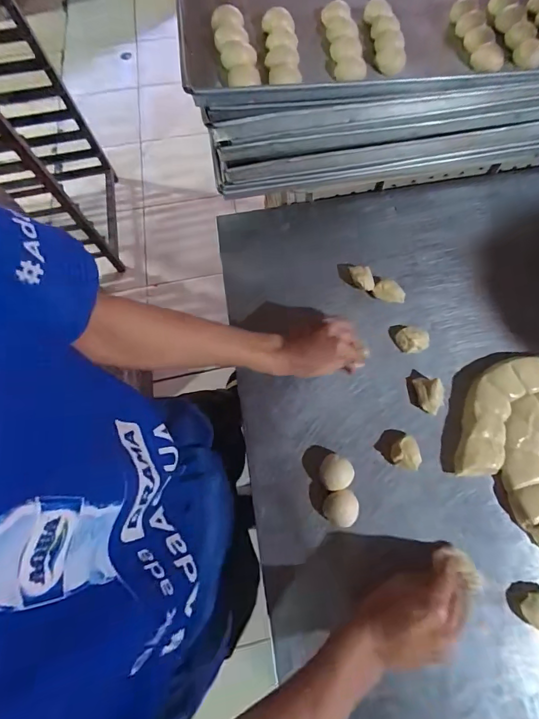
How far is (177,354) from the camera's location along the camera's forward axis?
45.6 cm

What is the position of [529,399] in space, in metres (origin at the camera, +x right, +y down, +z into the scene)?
(0.368, 0.050, 0.533)

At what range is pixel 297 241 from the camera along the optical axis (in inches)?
24.80

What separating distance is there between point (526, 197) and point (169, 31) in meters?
2.26

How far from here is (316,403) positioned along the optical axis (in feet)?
1.86

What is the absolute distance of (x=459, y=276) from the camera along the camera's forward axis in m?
0.60

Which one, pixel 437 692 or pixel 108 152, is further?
pixel 108 152

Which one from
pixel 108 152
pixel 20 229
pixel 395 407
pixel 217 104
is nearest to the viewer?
pixel 20 229

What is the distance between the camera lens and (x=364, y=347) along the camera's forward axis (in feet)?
1.88

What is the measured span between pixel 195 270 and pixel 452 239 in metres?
1.22

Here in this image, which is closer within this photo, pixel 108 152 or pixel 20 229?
pixel 20 229

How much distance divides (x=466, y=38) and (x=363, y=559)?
2.438 feet

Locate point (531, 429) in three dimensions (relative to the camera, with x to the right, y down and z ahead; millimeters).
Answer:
(359, 89, 522)

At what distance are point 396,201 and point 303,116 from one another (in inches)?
10.14

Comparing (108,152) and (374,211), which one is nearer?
(374,211)

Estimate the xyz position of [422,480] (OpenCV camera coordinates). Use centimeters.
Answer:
(20.8, 15.3, 53.8)

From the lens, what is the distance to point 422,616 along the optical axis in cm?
42.2

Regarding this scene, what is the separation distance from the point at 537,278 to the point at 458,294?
0.14m

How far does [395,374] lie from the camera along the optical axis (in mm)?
579

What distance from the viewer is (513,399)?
53.7 cm

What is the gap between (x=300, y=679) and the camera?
1.338ft

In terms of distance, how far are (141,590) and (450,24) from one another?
805 mm

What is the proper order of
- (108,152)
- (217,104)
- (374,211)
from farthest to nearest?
(108,152), (374,211), (217,104)
